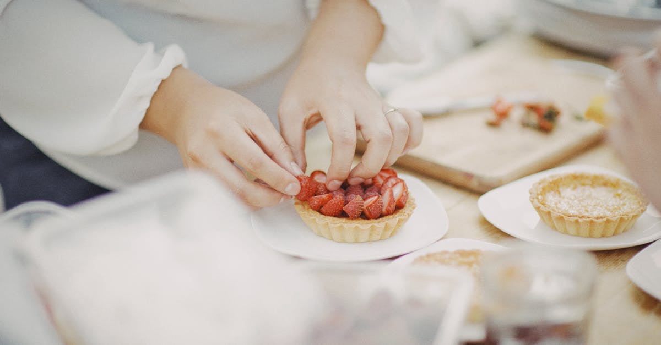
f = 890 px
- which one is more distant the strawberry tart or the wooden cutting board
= wooden cutting board
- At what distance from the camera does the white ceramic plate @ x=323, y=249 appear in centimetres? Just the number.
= 74.3
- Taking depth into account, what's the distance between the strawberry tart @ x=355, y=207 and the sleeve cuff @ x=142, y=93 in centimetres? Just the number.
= 20.5
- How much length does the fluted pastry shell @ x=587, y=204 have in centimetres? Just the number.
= 9.9
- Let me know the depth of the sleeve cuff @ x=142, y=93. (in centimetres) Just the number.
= 75.3
